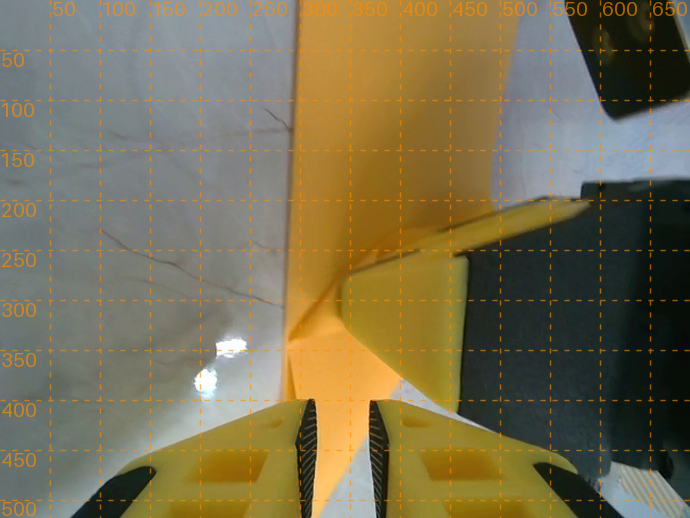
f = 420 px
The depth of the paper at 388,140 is twelve centimetres.
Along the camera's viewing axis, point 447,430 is seven centimetres out.
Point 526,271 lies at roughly eight centimetres from the camera.
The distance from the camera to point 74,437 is eight centimetres.
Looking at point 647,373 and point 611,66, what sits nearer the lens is point 647,373.
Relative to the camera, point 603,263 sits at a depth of eight centimetres.
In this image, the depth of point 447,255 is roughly nine centimetres.
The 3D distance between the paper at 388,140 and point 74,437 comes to ten centimetres.
